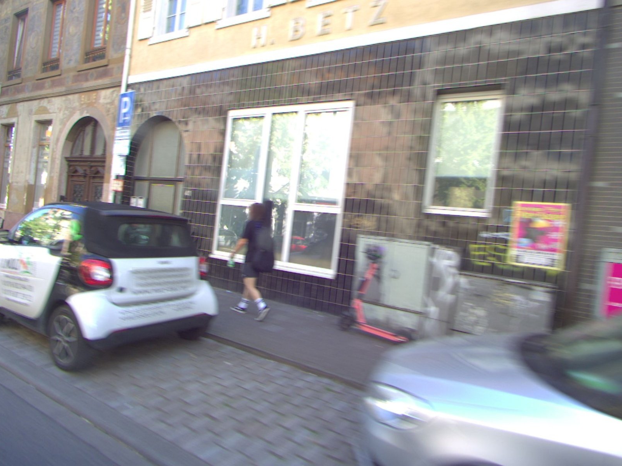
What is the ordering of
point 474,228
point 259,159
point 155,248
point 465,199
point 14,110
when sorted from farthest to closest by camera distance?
point 14,110 > point 259,159 > point 465,199 > point 474,228 > point 155,248

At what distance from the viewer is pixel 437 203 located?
607cm

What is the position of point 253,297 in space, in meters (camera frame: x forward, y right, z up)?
(6.35, -0.96, -1.03)

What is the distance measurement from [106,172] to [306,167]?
6223mm

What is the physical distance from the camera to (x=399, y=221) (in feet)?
19.9

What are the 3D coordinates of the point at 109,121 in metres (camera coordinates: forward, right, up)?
(10.34, -5.39, 2.87)

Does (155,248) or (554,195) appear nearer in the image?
(155,248)

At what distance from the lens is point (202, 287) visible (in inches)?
178

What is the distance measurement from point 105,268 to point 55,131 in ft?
34.6

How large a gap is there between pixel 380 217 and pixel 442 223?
0.99 metres

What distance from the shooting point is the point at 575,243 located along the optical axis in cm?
485

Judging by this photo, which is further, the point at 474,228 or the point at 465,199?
the point at 465,199

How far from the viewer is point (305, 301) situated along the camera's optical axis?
687cm

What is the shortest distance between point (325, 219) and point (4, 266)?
455cm

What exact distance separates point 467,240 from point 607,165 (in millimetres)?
1853

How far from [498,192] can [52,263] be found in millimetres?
5471

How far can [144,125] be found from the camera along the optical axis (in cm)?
965

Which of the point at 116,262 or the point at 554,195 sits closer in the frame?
the point at 116,262

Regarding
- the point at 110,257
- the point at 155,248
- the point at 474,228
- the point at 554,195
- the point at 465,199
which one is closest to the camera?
the point at 110,257

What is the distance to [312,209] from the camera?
701cm

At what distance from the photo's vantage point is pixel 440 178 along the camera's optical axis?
237 inches

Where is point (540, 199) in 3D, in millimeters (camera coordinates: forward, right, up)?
(5133, 3067, 428)

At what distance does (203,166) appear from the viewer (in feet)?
27.6
